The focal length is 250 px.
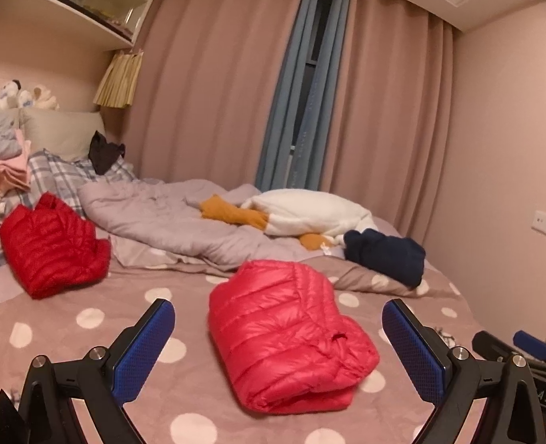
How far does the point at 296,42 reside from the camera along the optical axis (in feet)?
3.68

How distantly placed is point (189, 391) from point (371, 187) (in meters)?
1.30

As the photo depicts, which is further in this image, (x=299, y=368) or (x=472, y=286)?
(x=472, y=286)

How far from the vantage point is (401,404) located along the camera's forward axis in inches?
11.45

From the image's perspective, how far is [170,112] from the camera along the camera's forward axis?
4.288 ft

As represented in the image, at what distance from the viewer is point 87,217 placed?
2.368 feet

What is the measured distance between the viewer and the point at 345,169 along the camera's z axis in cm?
129.2

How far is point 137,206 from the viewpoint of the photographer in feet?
2.74

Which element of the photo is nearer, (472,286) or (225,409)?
(225,409)

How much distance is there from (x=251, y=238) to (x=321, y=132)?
0.82m

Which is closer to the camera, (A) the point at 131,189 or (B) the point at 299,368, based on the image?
(B) the point at 299,368

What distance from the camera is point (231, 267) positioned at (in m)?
0.62

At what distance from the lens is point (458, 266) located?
110.2 cm

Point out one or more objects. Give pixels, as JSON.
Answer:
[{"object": "red jacket", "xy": [51, 247]}]

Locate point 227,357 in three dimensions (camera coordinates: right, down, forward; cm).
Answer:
(-6.7, 19.4, 31.4)

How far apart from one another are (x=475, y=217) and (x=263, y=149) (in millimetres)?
1254

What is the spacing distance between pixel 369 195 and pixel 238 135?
816mm

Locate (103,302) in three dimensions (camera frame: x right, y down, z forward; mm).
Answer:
(-361, 167, 414)
